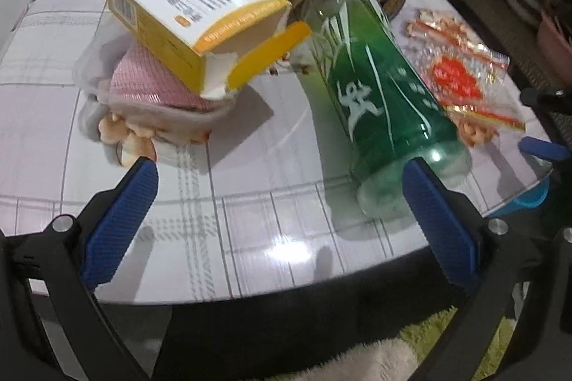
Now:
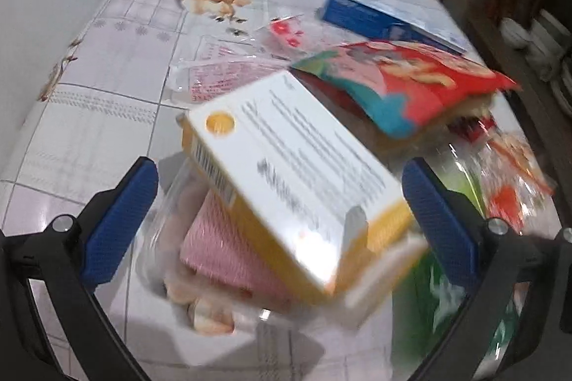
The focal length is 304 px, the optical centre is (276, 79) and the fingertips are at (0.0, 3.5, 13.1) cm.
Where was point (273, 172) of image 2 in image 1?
out of view
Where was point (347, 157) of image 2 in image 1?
out of view
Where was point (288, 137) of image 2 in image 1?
out of view
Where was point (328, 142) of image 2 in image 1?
out of view
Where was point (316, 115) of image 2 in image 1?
out of view
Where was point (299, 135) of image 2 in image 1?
out of view
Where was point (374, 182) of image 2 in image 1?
out of view
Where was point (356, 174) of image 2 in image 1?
out of view
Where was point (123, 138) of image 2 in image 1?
[74, 36]
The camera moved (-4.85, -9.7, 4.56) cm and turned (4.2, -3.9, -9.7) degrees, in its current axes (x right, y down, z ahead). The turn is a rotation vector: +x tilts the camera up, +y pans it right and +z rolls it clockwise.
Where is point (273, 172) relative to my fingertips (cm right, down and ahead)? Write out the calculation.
In image 1: out of view, so can't triangulate
Depth by eye ≈ 13.6 cm
Right of the camera = (x − centre x) × depth / focal length = (273 − 276) × 13.6 / 304 = -0.1 cm
Down from the camera = (y − centre y) × depth / focal length = (172 − 79) × 13.6 / 304 = 4.2 cm
Offset = (right, down, depth) − fingertips = (-0.1, 4.2, 13.6) − (0.0, 3.5, 13.1) = (-0.1, 0.7, 0.5) cm
Between the fingers? yes
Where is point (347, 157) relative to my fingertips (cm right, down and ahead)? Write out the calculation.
In image 1: out of view, so can't triangulate
Depth by eye ≈ 15.0 cm
Right of the camera ≈ 3.7 cm
Down from the camera ≈ 4.0 cm
Offset = (right, down, depth) − fingertips = (3.7, 4.0, 15.0) − (0.0, 3.5, 13.1) = (3.7, 0.5, 1.9) cm
Between the fingers? no
